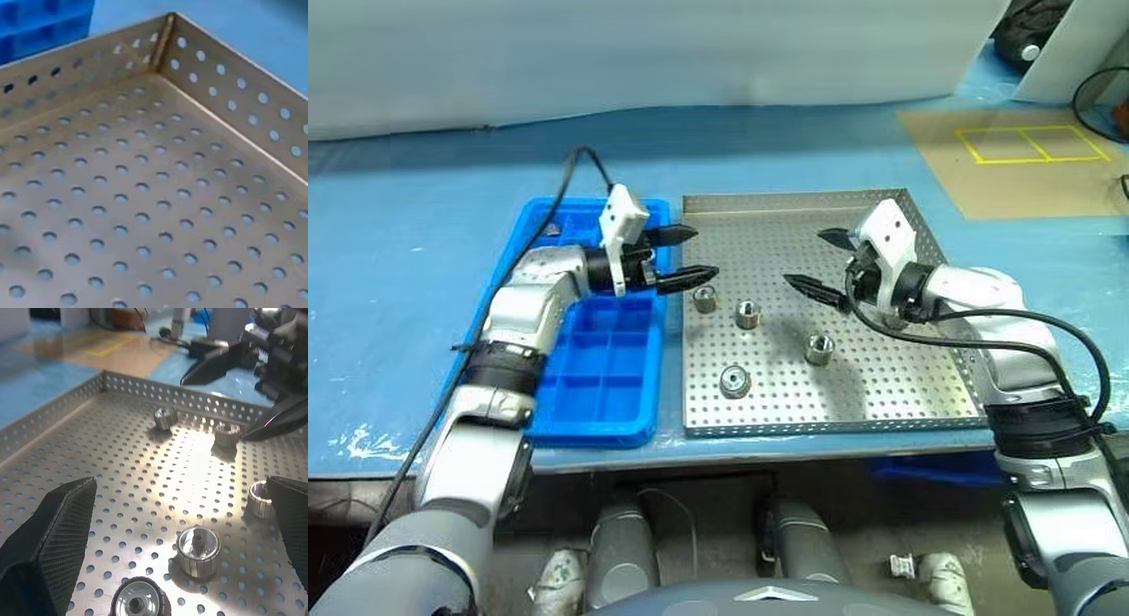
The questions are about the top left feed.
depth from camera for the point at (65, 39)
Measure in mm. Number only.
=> 333
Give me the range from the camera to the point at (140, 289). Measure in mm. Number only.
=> 249
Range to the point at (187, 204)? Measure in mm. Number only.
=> 295
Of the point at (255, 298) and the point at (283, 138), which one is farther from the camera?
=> point at (283, 138)
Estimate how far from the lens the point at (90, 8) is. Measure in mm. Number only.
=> 334
